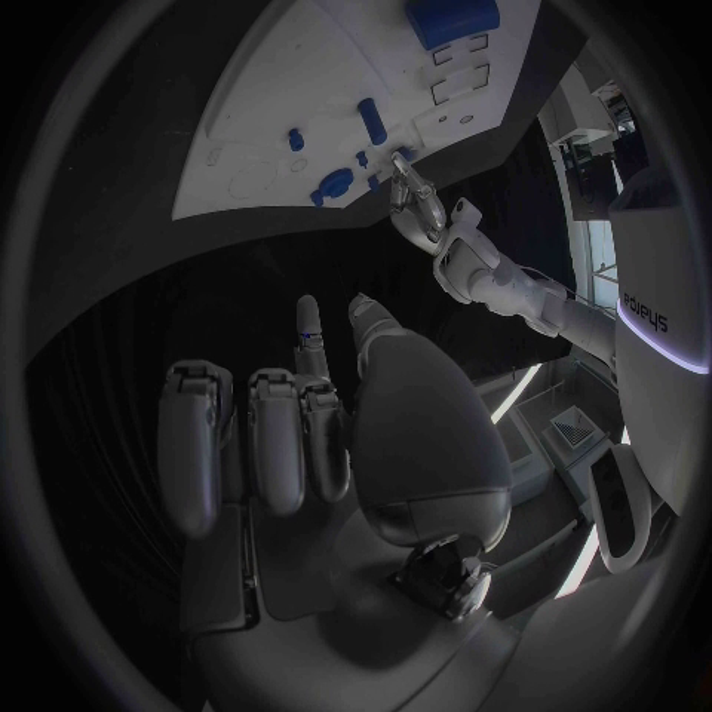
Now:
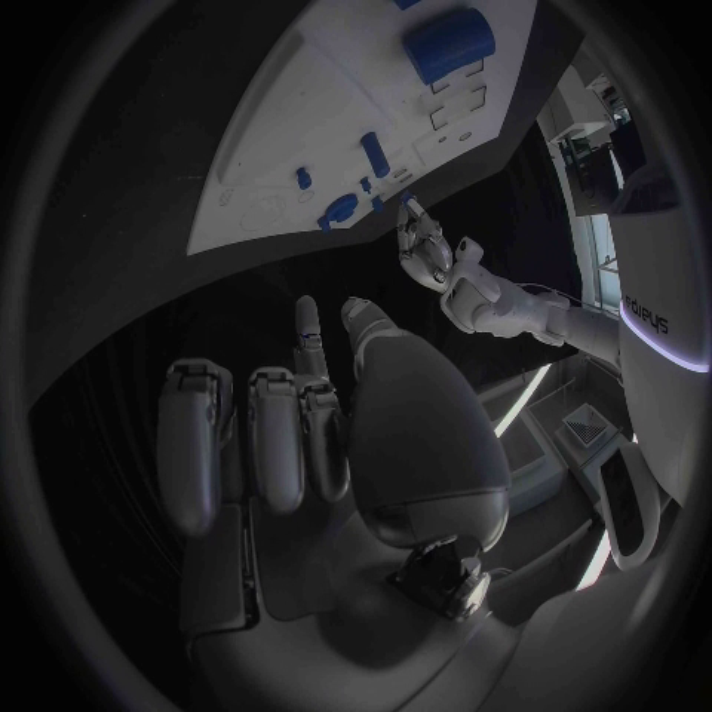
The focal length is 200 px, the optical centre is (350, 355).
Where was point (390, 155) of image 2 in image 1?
[389, 128]
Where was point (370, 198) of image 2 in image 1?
[366, 175]
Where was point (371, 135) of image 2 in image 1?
[369, 101]
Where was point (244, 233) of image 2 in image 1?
[232, 200]
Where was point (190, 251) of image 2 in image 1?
[176, 215]
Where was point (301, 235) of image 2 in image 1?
[294, 209]
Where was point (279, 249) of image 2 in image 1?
[270, 224]
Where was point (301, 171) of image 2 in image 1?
[294, 132]
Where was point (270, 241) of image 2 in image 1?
[261, 212]
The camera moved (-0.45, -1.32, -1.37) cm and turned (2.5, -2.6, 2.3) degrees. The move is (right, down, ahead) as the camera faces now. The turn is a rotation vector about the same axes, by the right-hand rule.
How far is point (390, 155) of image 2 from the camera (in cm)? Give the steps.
In image 1: (389, 128)
Lens distortion: too large to triangulate
Estimated depth ~ 22.5 cm
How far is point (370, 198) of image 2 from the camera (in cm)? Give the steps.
In image 1: (366, 175)
Lens distortion: too large to triangulate
Estimated depth ~ 35.0 cm
